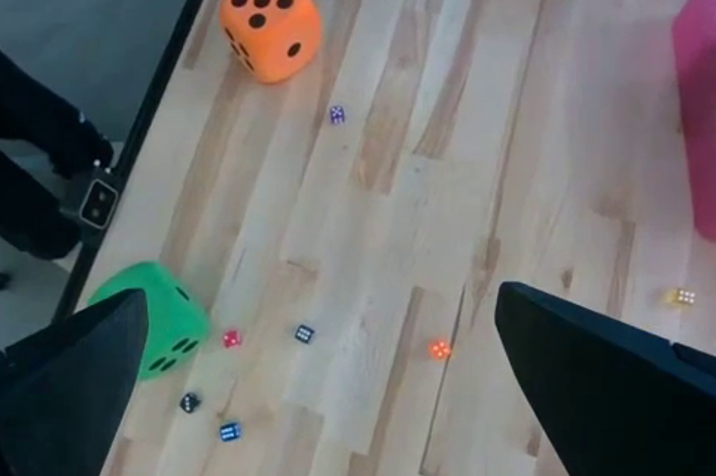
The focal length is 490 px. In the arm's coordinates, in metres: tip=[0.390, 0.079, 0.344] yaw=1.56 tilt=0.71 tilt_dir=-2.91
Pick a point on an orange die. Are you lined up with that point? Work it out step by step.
Orange die: at (268, 9)
Where the gripper would land if lowered vertically: (377, 372)
Error right in the picture ≈ -0.082 m
Error up in the picture ≈ 0.329 m
Picture right, in the arm's axes = (cos(yaw), sin(yaw)) = (cos(1.56), sin(1.56)) = (0.011, 1.000)
Picture up, in the arm's axes = (-sin(yaw), cos(yaw)) = (-1.000, 0.011)
Move = error right * picture right + error up * picture up = -0.082 * (0.011, 1.000) + 0.329 * (-1.000, 0.011) = (-0.330, -0.078) m
Target = tip + move = (0.390, 0.079) + (-0.330, -0.078) = (0.060, 0.001) m
Distance to move = sqrt((-0.330)^2 + (-0.078)^2) = 0.339 m
Lined up (within 0.02 m)? 0.339 >= 0.02, so no
